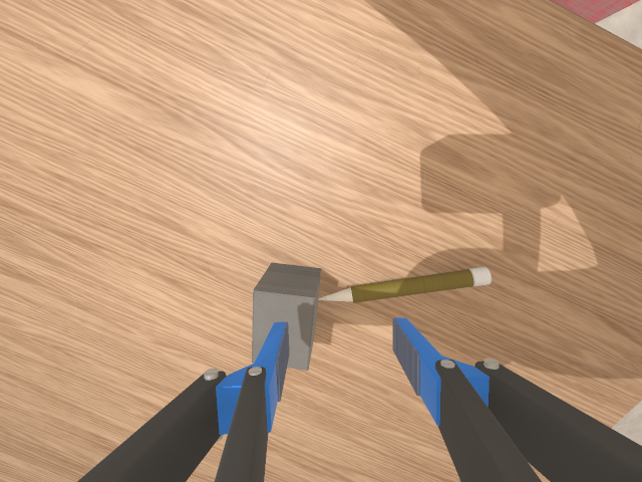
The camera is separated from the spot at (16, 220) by 23.1 cm.
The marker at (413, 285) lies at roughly 20.7 cm from the camera.
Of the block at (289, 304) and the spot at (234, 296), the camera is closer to the block at (289, 304).
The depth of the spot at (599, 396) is 23.5 cm.
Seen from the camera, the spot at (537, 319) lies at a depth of 22.0 cm.
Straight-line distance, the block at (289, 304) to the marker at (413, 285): 9.2 cm.
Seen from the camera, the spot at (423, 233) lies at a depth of 20.7 cm.
